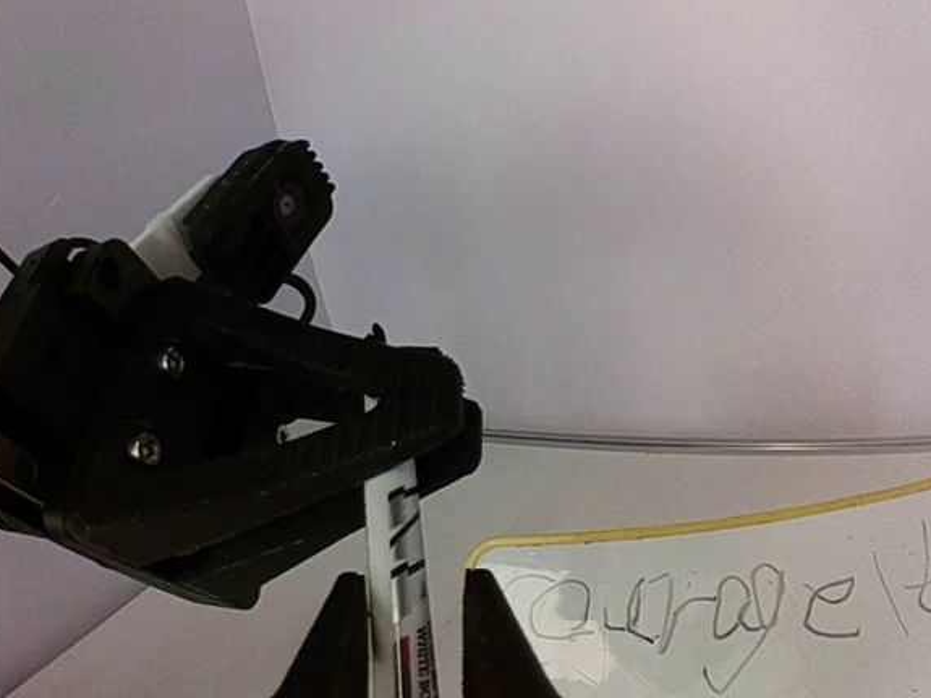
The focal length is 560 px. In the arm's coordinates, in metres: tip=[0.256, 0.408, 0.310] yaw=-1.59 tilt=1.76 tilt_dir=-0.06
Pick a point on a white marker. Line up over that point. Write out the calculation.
White marker: pixel (402, 559)
Where the gripper would land: (428, 588)
Error right in the image ≈ -0.003 m
Error up in the image ≈ -0.001 m
Image right, in the arm's axes = (cos(yaw), sin(yaw)) = (cos(-1.59), sin(-1.59)) = (-0.019, -1.000)
Image up, in the arm's axes = (-sin(yaw), cos(yaw)) = (1.000, -0.019)
Move = error right × image right + error up × image up = -0.003 × (-0.019, -1.000) + (-0.001) × (1.000, -0.019) = (-0.001, 0.003) m
Target = tip + move = (0.256, 0.408) + (-0.001, 0.003) = (0.255, 0.411) m
Distance to move = √((-0.001)² + 0.003²) = 0.003 m
Already lined up (within 0.02 m)? 0.003 < 0.02, so yes
